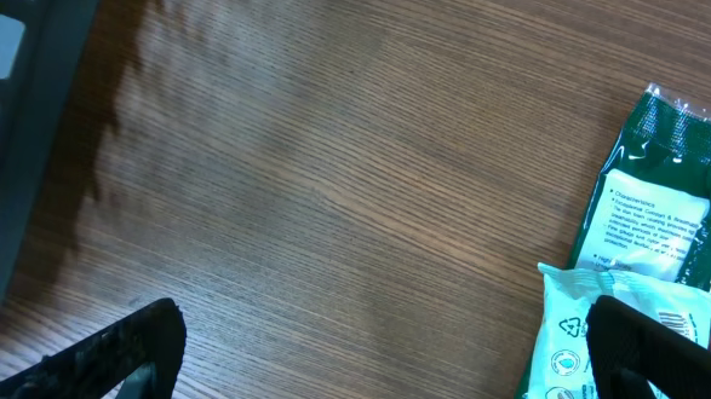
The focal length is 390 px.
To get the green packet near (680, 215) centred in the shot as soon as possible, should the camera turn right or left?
Right

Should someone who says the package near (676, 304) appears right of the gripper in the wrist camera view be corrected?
No

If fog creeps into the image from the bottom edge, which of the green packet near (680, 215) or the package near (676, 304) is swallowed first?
The package

